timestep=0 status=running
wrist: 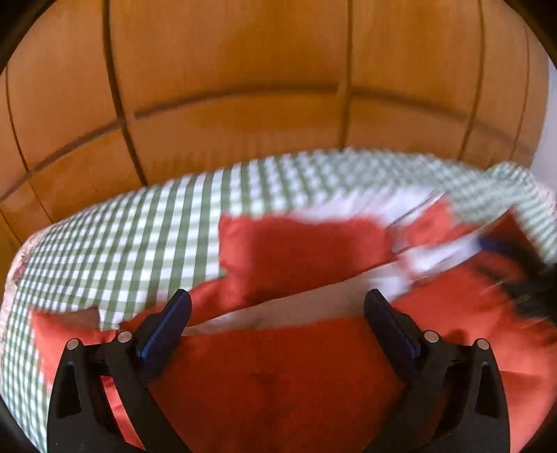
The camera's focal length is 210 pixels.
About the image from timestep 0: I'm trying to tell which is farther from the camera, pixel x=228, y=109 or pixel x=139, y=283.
pixel x=228, y=109
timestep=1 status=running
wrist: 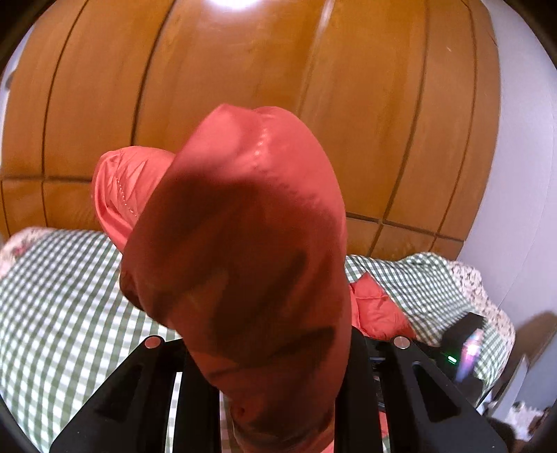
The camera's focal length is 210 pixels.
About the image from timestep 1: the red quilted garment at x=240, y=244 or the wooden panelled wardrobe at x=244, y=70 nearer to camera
the red quilted garment
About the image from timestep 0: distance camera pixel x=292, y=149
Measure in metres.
about 0.370 meters
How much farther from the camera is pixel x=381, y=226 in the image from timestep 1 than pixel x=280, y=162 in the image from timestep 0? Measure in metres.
0.310 meters
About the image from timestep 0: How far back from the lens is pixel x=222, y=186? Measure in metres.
about 0.337 meters
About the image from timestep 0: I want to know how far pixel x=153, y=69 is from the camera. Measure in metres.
about 0.222 meters
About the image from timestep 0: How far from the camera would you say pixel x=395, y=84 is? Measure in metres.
about 0.275 meters
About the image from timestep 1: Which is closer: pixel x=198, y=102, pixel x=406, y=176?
pixel x=198, y=102
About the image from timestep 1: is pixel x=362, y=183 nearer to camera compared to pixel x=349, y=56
no
